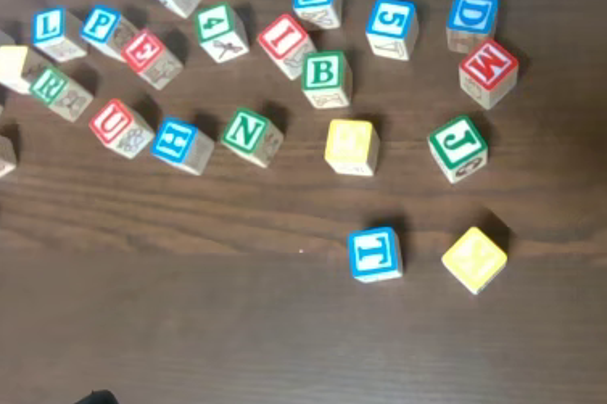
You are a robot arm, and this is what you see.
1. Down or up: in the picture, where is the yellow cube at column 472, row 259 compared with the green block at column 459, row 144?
down
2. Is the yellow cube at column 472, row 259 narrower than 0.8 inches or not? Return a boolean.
false
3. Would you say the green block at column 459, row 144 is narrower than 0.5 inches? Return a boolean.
false
